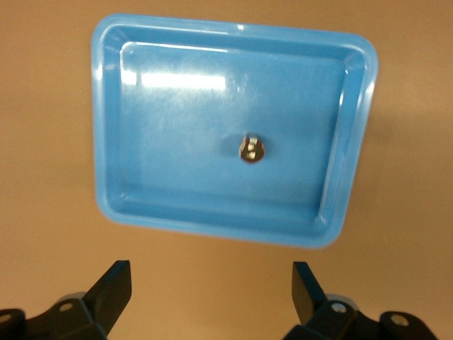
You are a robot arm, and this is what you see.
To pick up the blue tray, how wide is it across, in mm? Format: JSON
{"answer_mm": 332}
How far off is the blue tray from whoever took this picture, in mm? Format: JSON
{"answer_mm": 352}
